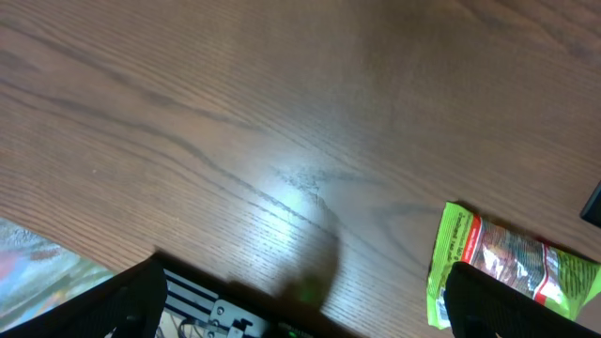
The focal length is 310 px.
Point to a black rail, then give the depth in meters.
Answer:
[234, 305], 0.362 meters

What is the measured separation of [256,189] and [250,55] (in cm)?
14.9

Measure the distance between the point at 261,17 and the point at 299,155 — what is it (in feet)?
0.497

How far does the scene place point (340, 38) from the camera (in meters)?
0.311

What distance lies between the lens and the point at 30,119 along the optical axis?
390mm

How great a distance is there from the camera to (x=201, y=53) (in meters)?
0.338

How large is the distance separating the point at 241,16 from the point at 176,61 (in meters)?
0.091

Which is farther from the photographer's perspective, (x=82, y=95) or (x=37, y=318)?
(x=82, y=95)

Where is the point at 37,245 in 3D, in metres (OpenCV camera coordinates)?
(-0.377, 0.108, 0.429)

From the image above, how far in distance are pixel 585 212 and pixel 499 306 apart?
0.333 meters

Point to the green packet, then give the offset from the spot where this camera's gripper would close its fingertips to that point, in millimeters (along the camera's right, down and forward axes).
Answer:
(512,263), offset (207, 58, 201)

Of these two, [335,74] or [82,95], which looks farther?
[82,95]

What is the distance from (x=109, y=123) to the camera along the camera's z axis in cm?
37.2

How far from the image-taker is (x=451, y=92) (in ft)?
0.999

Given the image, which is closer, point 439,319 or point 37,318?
point 37,318

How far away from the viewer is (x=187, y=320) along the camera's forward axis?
0.389m

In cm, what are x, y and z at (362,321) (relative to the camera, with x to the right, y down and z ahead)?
(7.2, 18.4, 36.8)

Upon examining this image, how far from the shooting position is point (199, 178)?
1.204ft

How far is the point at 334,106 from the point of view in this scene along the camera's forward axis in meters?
0.325
